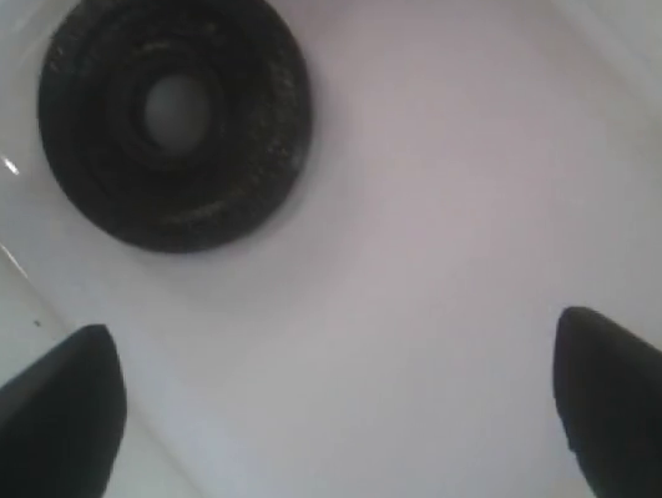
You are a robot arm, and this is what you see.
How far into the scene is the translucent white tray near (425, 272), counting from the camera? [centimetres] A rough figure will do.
Roughly 21 cm.
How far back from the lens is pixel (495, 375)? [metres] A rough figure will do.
Roughly 0.20 m.
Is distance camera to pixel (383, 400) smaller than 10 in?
Yes.
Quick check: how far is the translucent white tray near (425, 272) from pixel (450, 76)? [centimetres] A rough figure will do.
Roughly 7 cm.
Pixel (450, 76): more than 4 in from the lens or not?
Yes.
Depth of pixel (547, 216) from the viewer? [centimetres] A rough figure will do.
Roughly 20 cm.
